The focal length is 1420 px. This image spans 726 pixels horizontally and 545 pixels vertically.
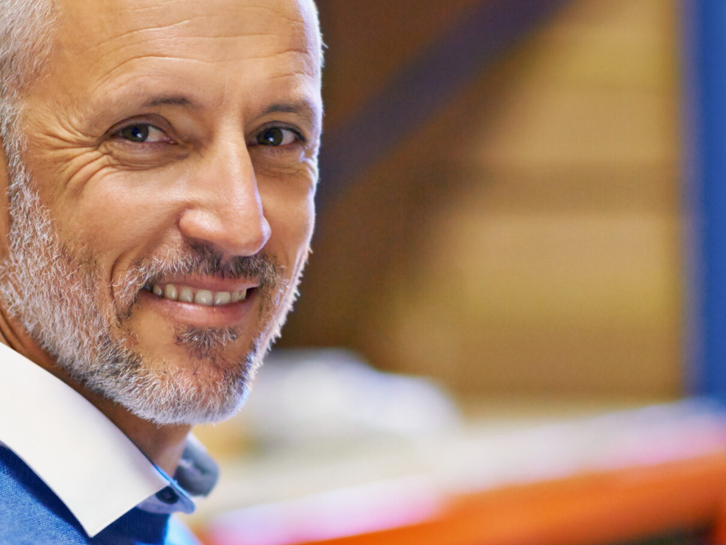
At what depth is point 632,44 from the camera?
3.92m

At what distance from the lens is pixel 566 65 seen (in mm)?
3961

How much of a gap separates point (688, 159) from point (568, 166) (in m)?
0.34

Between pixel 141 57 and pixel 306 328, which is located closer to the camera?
pixel 141 57

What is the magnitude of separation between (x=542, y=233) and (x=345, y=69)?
829mm

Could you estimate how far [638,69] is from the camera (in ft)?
12.8

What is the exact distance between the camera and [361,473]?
9.19 ft

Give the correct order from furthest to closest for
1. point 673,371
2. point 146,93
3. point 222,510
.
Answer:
point 673,371, point 222,510, point 146,93

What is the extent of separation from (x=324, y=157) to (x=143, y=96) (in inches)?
125

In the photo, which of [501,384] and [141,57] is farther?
[501,384]

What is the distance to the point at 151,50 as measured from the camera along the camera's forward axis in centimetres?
115

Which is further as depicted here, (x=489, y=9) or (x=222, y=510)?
(x=489, y=9)

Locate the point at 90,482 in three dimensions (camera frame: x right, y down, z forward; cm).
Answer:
(-22, 17, 111)

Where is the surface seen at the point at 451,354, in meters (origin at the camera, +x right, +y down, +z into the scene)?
(0.26, 0.24, 4.15)

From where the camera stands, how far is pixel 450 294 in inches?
162

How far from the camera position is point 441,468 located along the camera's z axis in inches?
116

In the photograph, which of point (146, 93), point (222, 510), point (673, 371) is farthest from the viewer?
point (673, 371)

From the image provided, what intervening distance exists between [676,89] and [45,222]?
289 centimetres

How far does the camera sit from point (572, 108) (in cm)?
396

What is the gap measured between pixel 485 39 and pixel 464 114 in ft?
0.73

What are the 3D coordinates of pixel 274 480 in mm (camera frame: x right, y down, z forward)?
(-165, 389, 2640)

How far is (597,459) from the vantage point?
326 centimetres

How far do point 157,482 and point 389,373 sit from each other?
10.1ft
